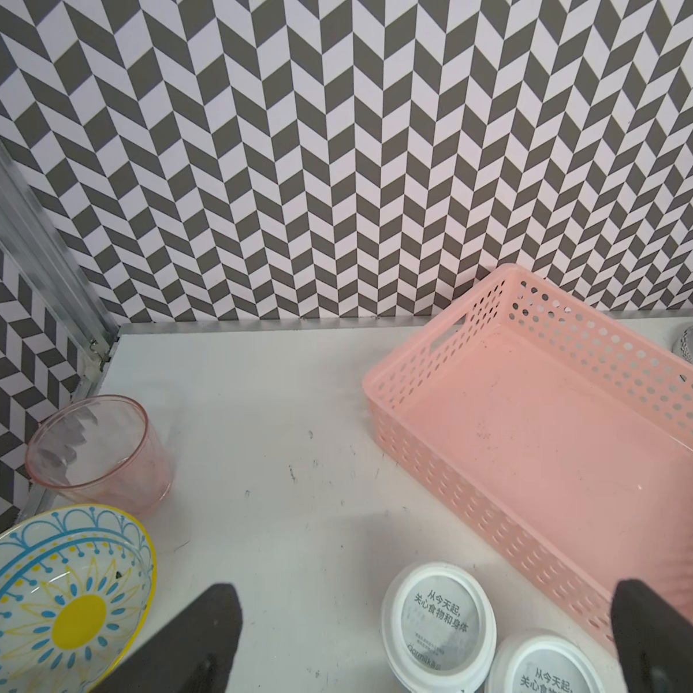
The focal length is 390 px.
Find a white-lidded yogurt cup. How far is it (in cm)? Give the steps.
Pixel: (436, 610)
Edge pixels: (382, 627), (495, 627)
Span in pixels = 495 - 382 = 113 px
True span ≈ 6.8 cm
Depth = focal length · true span / span in pixels = 390 · 6.8 / 113 = 23.5 cm
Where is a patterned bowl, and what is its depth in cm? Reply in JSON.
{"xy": [32, 622], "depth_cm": 26.3}
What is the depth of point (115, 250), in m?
0.413
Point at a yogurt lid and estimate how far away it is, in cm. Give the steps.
Pixel: (540, 662)
Edge pixels: (494, 661), (590, 661)
Span in pixels = 590 - 494 = 96 px
True span ≈ 5.8 cm
Depth = focal length · true span / span in pixels = 390 · 5.8 / 96 = 23.6 cm
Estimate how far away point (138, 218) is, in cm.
39.2
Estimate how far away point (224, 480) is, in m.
0.355
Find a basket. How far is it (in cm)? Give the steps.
Pixel: (610, 465)
Edge pixels: (542, 590), (679, 359)
Span in pixels = √((679 - 542)² + (590 - 359)²) = 269 px
True span ≈ 25.8 cm
Depth = focal length · true span / span in pixels = 390 · 25.8 / 269 = 37.4 cm
